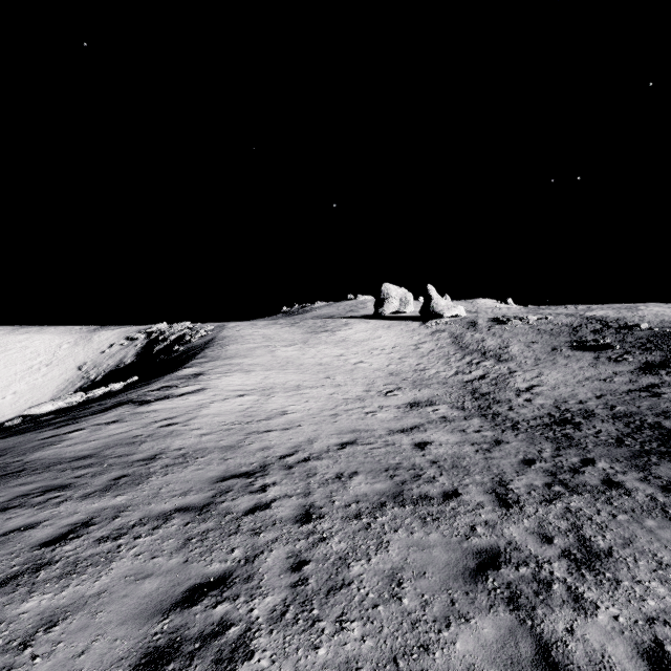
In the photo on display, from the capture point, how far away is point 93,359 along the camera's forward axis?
56969 mm

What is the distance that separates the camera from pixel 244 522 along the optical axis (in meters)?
6.12

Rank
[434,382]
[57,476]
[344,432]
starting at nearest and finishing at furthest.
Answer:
[57,476] < [344,432] < [434,382]

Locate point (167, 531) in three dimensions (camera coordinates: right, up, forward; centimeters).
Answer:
(-292, -339, 582)

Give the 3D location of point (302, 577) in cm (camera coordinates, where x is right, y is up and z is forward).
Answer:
(-46, -334, 464)

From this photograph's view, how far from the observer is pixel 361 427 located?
45.0 ft

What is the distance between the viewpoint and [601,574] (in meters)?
4.72

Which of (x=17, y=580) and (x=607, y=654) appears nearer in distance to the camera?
(x=607, y=654)

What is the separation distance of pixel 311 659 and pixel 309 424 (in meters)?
10.6

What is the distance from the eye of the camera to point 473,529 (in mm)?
5875

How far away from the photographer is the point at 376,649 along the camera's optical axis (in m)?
3.50

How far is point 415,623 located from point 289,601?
1.53 meters

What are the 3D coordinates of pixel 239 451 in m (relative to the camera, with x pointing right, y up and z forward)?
(-2.97, -3.59, 10.38)

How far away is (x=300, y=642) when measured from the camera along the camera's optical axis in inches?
141

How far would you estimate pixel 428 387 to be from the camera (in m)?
24.9

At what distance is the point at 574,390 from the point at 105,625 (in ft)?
84.1

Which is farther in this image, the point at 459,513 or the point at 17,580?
the point at 459,513

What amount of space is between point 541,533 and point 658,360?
30.2 meters

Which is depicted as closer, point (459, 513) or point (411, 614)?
point (411, 614)

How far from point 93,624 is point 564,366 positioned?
33.2 meters

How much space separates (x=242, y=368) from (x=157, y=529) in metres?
21.4

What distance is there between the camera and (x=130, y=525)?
6000 millimetres

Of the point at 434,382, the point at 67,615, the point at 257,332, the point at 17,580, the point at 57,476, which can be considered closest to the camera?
the point at 67,615
